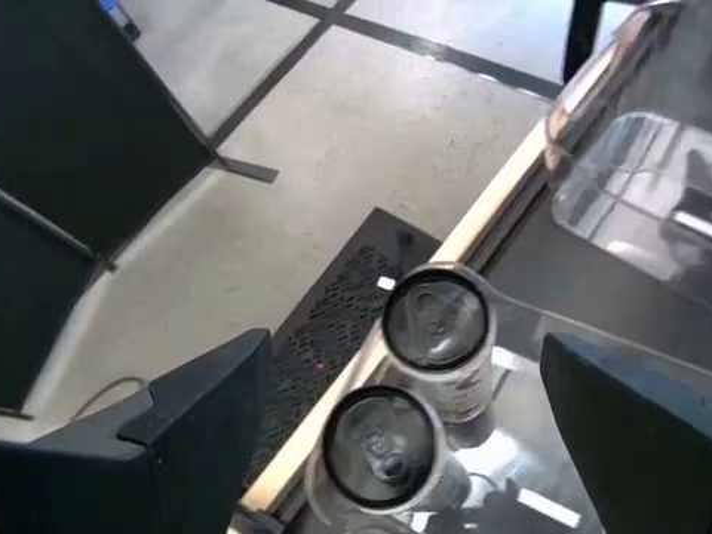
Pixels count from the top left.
is the camera less than 400 cm away from the spot at pixel (447,181)
Yes or no?

Yes

Depth reading at the spot at pixel (18,109), in cm? No need to be exact. Leave out the unit.

124

Given the spot at pixel (681,423) and the spot at pixel (278,380), return the one closer to the camera.

spot at pixel (681,423)

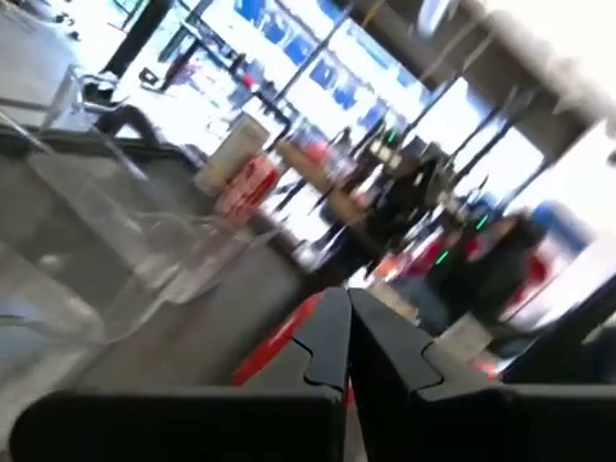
is the camera less than 27 cm away from the spot at pixel (279,275)
Yes or no?

No

Depth reading at the spot at pixel (266,91), in cm? No need to be exact. Leave out the unit.

363

Given the spot at pixel (372,367) and the spot at pixel (28,205), return the one closer to the camera.

spot at pixel (372,367)

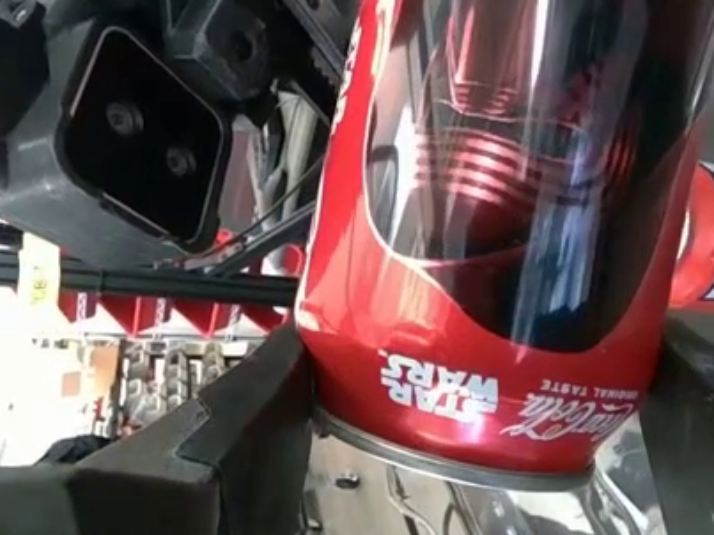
is the camera less than 37 cm away from the spot at pixel (243,110)
Yes or no?

Yes

Depth reading at the spot at pixel (130,64), in cm? No need to be exact. Leave out the unit.

15

Given the spot at pixel (117,356) and the spot at pixel (174,503), return the one closer to the camera.

spot at pixel (174,503)

